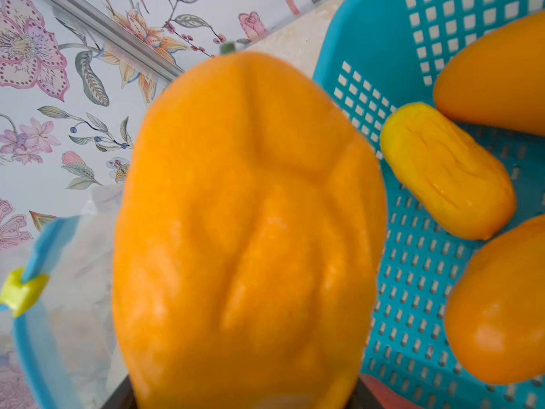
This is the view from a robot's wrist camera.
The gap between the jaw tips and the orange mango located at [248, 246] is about 59 mm.
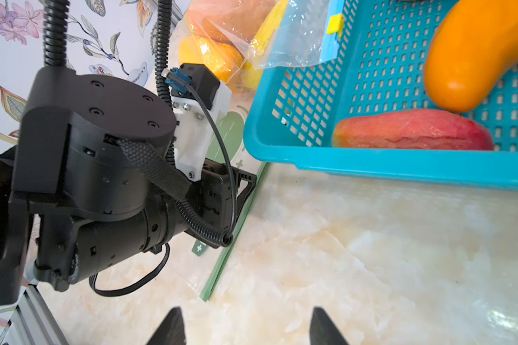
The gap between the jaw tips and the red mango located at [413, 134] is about 190 mm.
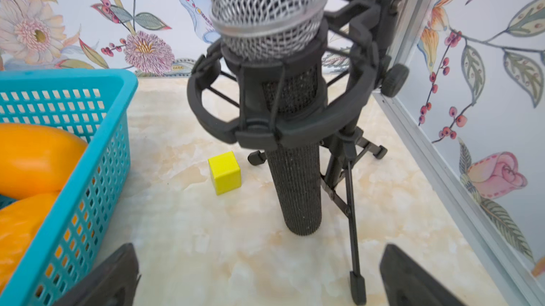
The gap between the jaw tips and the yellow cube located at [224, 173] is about 168 mm.
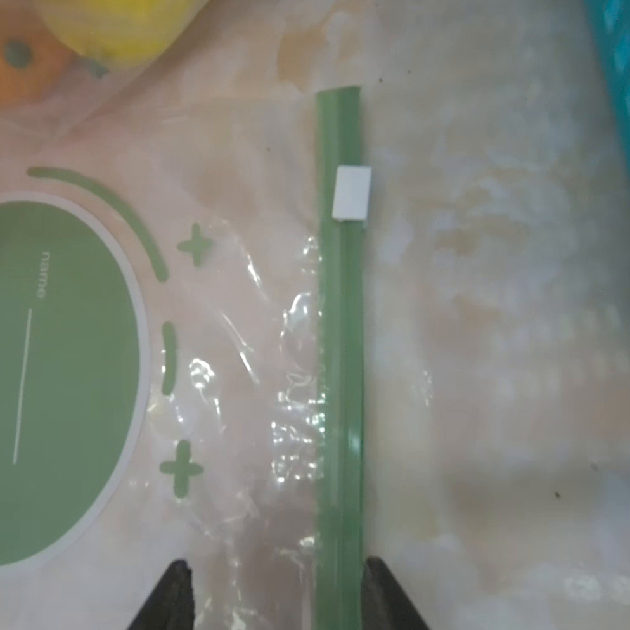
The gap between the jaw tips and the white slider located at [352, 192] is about 95 mm.
